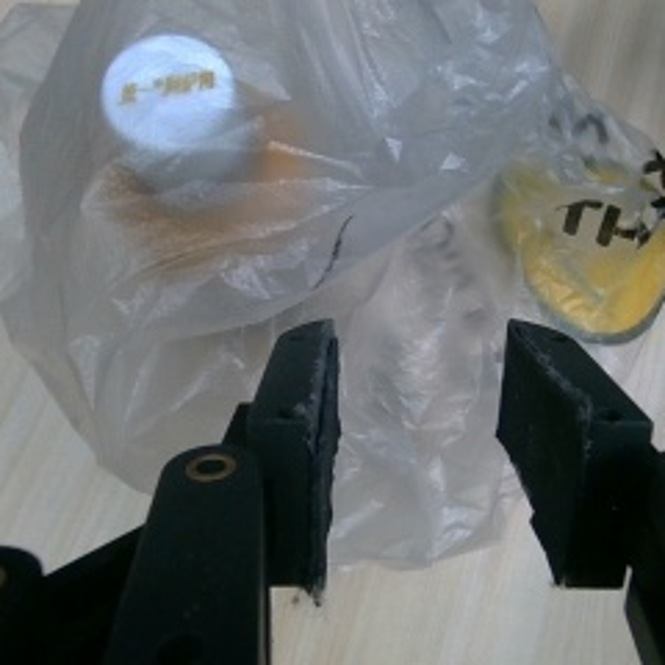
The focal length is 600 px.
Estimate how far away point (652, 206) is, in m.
0.26
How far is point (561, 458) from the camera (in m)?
0.08
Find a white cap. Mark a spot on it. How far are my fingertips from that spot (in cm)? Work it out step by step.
Where the fingertips would meet: at (419, 373), depth ≈ 11.4 cm
White cap: at (170, 101), depth ≈ 13.1 cm
Forward = object depth - fingertip depth = 13.1 - 11.4 = 1.7 cm
Right of the fingertips ≈ -5.3 cm
Down from the fingertips ≈ -5.8 cm
Straight-line distance = √(forward² + right² + down²) = √(1.7² + (-5.3)² + (-5.8)²) = 8.0 cm
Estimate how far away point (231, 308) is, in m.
0.14
